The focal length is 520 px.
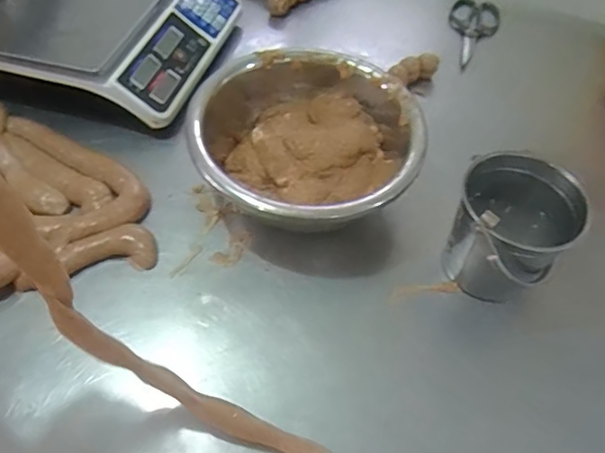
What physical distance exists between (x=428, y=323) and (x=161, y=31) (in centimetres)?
57.5

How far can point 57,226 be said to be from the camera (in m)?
0.639

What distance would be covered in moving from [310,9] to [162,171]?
47.4cm

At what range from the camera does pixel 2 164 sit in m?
0.676

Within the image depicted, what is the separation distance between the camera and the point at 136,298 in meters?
0.609

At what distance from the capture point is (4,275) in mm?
589

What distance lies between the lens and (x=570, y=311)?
0.624 m

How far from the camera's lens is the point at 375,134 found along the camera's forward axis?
0.723 metres

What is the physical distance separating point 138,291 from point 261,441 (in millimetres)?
238

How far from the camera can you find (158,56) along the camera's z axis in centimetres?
76.7

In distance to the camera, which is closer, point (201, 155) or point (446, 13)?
point (201, 155)

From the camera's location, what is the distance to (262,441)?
48.9 cm

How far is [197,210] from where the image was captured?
0.682 meters

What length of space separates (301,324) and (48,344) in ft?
0.924

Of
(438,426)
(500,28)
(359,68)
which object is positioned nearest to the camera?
(438,426)

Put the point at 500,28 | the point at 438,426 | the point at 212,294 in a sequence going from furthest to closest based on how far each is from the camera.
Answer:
1. the point at 500,28
2. the point at 212,294
3. the point at 438,426

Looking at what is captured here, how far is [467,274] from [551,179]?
0.474ft

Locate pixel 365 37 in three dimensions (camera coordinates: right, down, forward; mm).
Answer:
(118, -354, 964)

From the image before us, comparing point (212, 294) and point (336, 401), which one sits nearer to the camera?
point (336, 401)

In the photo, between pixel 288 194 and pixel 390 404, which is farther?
pixel 288 194

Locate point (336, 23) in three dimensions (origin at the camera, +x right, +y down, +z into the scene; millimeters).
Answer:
(64, -384, 977)

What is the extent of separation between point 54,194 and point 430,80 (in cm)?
60.1

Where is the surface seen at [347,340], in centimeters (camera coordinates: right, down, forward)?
(5.1, 13.0, 58.9)
